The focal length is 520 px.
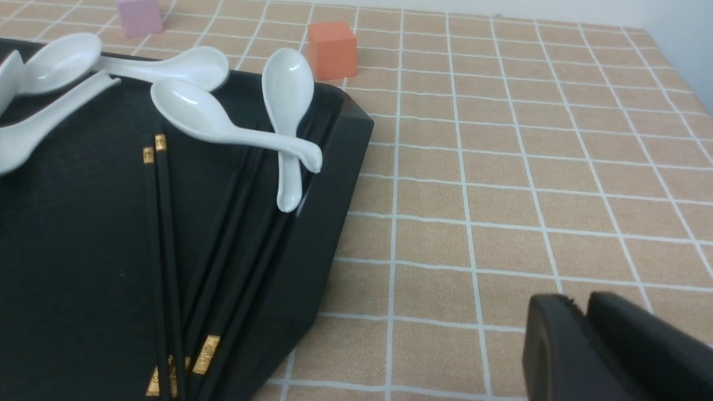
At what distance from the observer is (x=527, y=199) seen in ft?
1.171

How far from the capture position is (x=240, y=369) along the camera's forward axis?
23.6cm

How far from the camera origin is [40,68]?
39.4cm

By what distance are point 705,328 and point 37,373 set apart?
34.1 centimetres

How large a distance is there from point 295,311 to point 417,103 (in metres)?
0.258

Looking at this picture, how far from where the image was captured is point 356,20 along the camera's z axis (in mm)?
589

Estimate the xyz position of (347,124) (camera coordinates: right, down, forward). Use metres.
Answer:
(-0.007, -0.055, 0.372)

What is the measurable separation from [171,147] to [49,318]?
0.488 feet

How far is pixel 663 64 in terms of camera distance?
0.520 m

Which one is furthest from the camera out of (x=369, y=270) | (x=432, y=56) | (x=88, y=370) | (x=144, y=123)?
(x=432, y=56)

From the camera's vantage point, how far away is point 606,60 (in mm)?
524

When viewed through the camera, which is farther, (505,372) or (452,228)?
(452,228)

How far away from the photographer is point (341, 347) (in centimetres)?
26.5

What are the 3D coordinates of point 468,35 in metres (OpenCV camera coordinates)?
(0.121, -0.180, 0.565)

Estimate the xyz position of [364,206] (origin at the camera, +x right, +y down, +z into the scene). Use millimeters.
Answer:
(6, 4, 347)

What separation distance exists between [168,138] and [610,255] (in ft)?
1.026

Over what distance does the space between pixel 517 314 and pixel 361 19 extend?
41.9cm

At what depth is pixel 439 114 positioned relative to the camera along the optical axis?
1.440 ft

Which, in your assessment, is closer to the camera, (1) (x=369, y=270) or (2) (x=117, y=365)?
(2) (x=117, y=365)

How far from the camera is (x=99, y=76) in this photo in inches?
15.96

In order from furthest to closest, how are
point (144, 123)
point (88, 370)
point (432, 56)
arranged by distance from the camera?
point (432, 56)
point (144, 123)
point (88, 370)

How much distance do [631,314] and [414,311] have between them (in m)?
0.192

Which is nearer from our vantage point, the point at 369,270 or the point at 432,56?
the point at 369,270
